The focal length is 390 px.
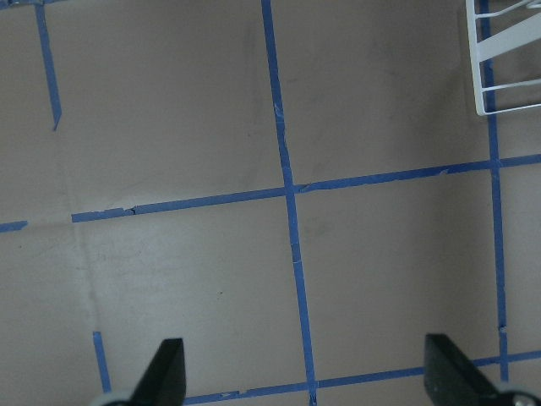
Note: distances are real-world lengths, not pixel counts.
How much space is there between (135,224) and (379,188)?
28.3 centimetres

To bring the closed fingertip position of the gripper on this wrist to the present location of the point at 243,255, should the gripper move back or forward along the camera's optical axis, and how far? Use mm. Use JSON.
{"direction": "forward", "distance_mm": 297}

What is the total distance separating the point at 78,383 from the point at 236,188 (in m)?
0.30

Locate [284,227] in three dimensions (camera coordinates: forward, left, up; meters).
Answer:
(0.455, -0.014, -0.029)

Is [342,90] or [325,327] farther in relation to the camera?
[325,327]

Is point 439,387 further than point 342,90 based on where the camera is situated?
No

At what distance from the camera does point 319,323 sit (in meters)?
0.47

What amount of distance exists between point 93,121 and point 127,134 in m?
0.04

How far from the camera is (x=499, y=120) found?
1.458 ft

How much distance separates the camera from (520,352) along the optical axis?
1.568ft

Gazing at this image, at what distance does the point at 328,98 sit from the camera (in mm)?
438

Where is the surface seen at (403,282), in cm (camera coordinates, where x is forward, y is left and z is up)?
(46.5, -15.5, -9.4)

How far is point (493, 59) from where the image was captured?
0.44 metres

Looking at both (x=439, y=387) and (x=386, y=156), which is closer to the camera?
(x=439, y=387)

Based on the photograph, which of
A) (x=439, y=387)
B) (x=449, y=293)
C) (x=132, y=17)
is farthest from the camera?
(x=449, y=293)

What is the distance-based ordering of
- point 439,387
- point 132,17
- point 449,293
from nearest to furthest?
1. point 439,387
2. point 132,17
3. point 449,293

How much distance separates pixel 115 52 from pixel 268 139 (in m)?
0.19

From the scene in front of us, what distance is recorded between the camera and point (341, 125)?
442 mm

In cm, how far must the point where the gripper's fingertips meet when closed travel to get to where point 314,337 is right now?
33.0

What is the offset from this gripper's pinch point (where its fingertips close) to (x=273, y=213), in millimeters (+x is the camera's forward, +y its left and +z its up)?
(292, 10, 46)

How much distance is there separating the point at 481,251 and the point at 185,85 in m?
0.39

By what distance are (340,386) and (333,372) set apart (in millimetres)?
21

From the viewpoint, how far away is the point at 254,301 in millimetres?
464

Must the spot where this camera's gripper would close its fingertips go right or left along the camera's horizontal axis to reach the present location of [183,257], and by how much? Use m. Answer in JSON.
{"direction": "left", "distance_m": 0.115}

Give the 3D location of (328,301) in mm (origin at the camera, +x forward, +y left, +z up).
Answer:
(466, -66, -117)

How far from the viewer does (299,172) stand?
17.61 inches

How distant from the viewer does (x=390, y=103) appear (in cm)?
44.0
